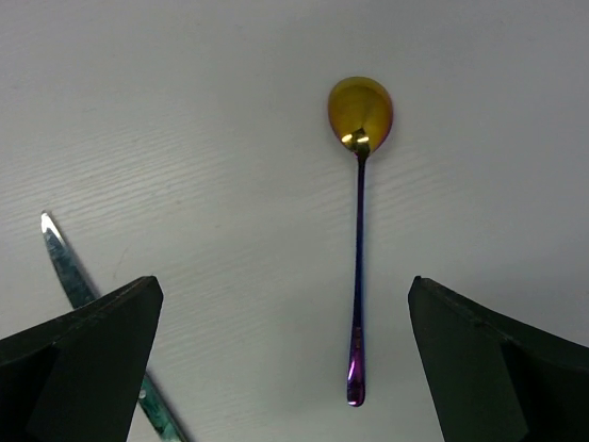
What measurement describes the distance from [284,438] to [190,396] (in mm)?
66

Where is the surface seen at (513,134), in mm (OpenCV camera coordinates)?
(136, -53, 263)

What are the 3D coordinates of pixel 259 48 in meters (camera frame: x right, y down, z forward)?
(-0.022, -0.109, 0.266)

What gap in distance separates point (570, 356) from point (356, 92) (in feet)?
0.676

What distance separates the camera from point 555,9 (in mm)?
264

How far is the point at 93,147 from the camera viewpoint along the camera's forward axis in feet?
0.873

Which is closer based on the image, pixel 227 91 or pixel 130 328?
pixel 130 328

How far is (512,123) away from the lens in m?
0.263

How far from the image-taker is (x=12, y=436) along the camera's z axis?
69 mm

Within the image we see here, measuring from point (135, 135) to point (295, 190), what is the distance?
0.355 feet

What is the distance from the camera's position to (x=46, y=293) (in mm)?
265

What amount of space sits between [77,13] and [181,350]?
228 millimetres

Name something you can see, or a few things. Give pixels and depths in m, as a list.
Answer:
- iridescent spoon [358, 273]: 0.262 m
- teal knife [76, 281]: 0.263 m

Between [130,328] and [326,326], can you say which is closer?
[130,328]

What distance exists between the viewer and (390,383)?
0.860ft

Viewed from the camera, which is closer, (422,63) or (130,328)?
(130,328)

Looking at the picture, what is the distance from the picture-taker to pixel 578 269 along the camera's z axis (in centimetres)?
26.2

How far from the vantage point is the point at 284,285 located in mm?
264
